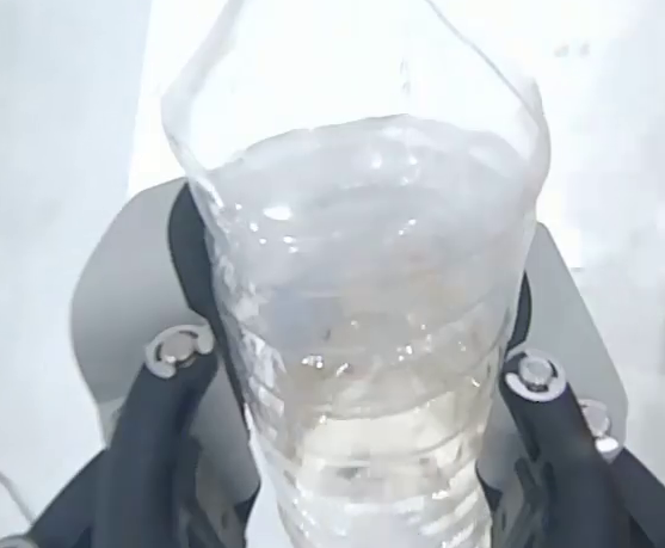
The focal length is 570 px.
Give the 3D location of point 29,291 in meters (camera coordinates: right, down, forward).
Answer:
(-0.763, 0.044, 1.475)

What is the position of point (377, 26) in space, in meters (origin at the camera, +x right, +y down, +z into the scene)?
(0.007, -0.037, 0.083)

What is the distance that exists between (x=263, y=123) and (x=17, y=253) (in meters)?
1.61

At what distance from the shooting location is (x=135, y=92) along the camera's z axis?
1345 mm

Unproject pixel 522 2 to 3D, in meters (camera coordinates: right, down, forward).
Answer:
(0.150, -0.214, 0.428)

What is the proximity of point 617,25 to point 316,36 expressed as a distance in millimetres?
413

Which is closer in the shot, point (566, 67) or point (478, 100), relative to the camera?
point (478, 100)

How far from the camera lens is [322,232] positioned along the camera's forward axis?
9.1 centimetres

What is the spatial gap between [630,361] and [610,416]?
0.36 m

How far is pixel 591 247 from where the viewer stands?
41.6 cm

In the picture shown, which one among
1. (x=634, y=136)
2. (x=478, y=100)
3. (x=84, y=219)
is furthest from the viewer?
(x=84, y=219)

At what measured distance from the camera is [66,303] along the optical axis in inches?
56.25

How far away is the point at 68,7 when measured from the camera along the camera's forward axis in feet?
4.67

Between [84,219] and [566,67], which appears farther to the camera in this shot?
[84,219]

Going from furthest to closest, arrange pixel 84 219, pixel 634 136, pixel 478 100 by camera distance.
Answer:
pixel 84 219 > pixel 634 136 > pixel 478 100

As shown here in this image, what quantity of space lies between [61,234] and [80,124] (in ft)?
0.90

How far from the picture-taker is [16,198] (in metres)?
1.49

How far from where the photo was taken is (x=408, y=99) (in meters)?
0.09

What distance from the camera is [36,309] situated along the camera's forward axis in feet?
4.81

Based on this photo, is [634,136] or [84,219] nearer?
[634,136]

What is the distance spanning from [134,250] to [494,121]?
0.07m

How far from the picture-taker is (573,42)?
0.41 metres
